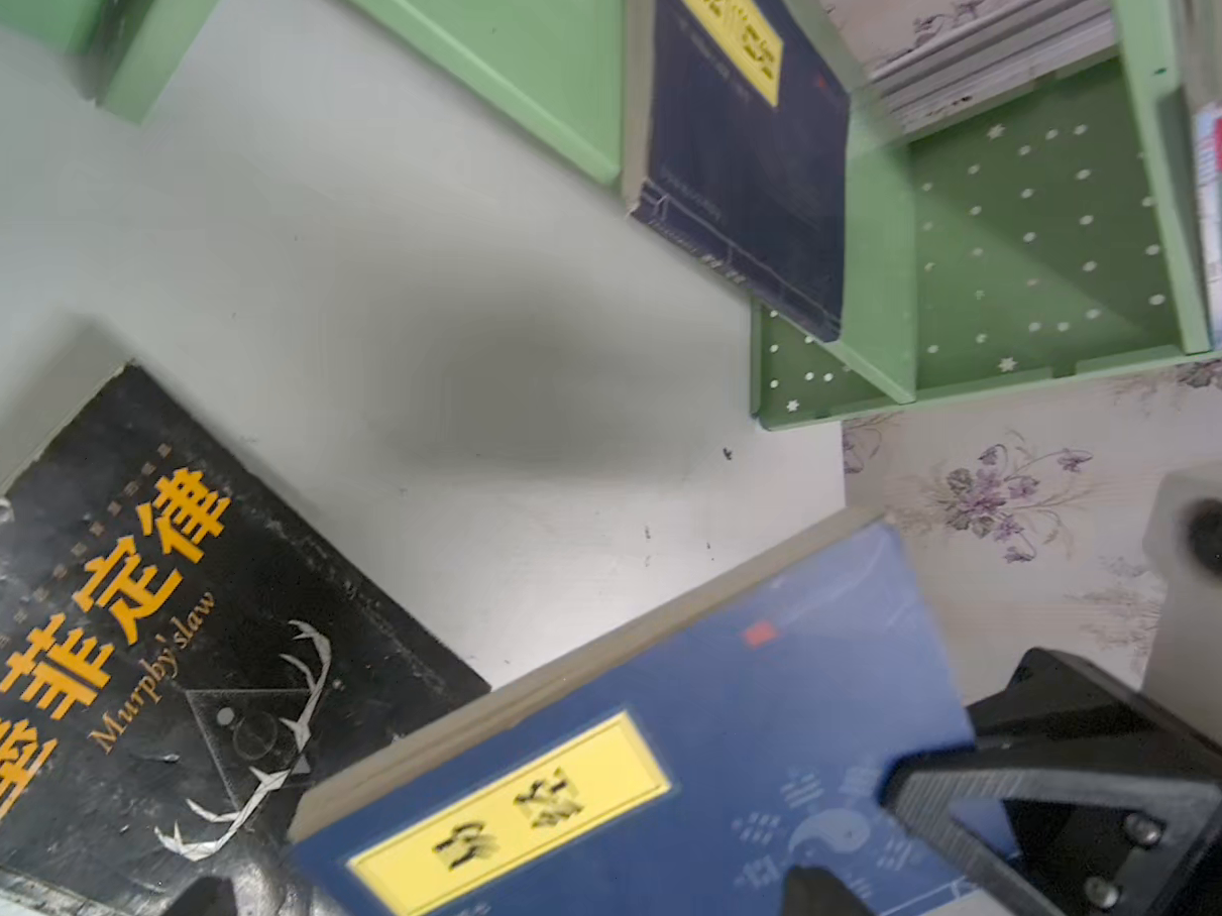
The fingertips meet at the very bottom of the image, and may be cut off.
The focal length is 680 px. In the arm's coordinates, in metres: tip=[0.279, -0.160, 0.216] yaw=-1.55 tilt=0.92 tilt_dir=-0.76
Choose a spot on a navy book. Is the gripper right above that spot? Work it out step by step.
Navy book: pixel (734, 95)
Going straight down, the gripper lands at: (136, 733)
Gap right in the image ≈ 0.190 m
Gap up in the image ≈ 0.254 m
Image right, in the arm's axes = (cos(yaw), sin(yaw)) = (cos(-1.55), sin(-1.55)) = (0.021, -1.000)
Image up, in the arm's axes = (-sin(yaw), cos(yaw)) = (1.000, 0.021)
Move = gap right × image right + gap up × image up = 0.190 × (0.021, -1.000) + 0.254 × (1.000, 0.021) = (0.258, -0.185) m
New position = tip + move = (0.279, -0.160) + (0.258, -0.185) = (0.537, -0.345) m
Distance to move = √(0.258² + (-0.185)²) = 0.317 m
Lined up (within 0.02 m)? 0.317 ≥ 0.02, so no
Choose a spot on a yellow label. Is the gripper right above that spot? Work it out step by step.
Yellow label: pixel (599, 776)
Going straight down, the gripper lands at: (136, 733)
Gap right in the image ≈ 0.087 m
Gap up in the image ≈ -0.005 m
Image right, in the arm's axes = (cos(yaw), sin(yaw)) = (cos(-1.55), sin(-1.55)) = (0.021, -1.000)
Image up, in the arm's axes = (-sin(yaw), cos(yaw)) = (1.000, 0.021)
Move = gap right × image right + gap up × image up = 0.087 × (0.021, -1.000) + (-0.005) × (1.000, 0.021) = (-0.003, -0.087) m
New position = tip + move = (0.279, -0.160) + (-0.003, -0.087) = (0.276, -0.247) m
Distance to move = √((-0.003)² + (-0.087)²) = 0.087 m
Lined up (within 0.02 m)? 0.087 ≥ 0.02, so no
